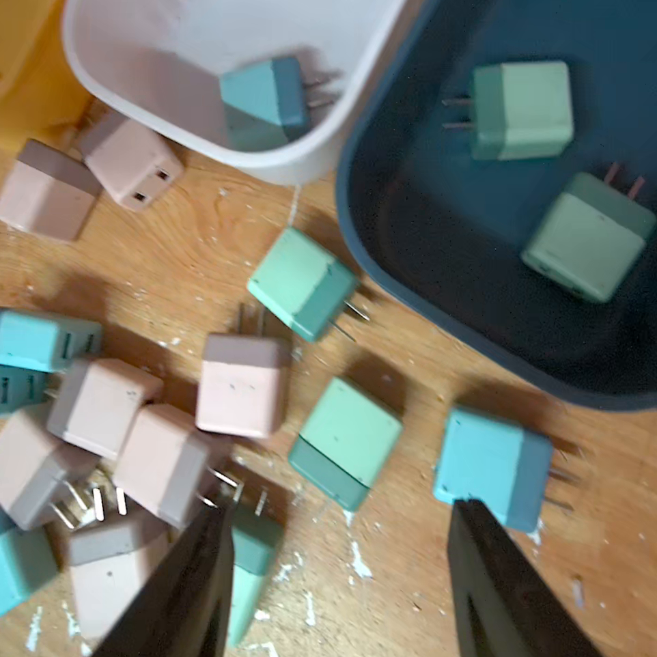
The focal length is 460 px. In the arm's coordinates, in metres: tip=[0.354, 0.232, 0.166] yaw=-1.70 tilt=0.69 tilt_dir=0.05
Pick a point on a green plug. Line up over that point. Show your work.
Green plug: at (347, 434)
Going straight down, the gripper lands at: (380, 442)
Gap right in the image: about -0.016 m
Gap up in the image: about 0.003 m
Image right, in the arm's axes = (cos(yaw), sin(yaw)) = (cos(-1.70), sin(-1.70)) = (-0.129, -0.992)
Image up, in the arm's axes = (-sin(yaw), cos(yaw)) = (0.992, -0.129)
Move = gap right * image right + gap up * image up = -0.016 * (-0.129, -0.992) + 0.003 * (0.992, -0.129) = (0.005, 0.015) m
New position = tip + move = (0.354, 0.232) + (0.005, 0.015) = (0.359, 0.247) m
Length of the move = sqrt(0.005^2 + 0.015^2) = 0.016 m
Already lined up (within 0.02 m)? 0.016 < 0.02, so yes
